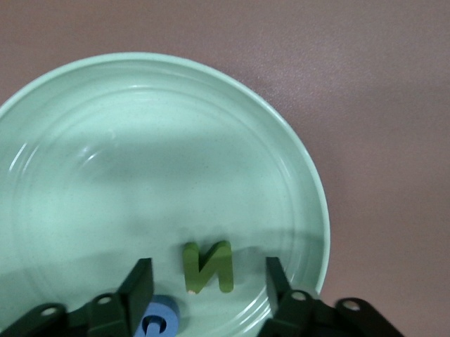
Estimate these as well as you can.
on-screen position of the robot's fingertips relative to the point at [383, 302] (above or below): above
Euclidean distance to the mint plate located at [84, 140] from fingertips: 10 cm
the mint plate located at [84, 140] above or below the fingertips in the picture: above
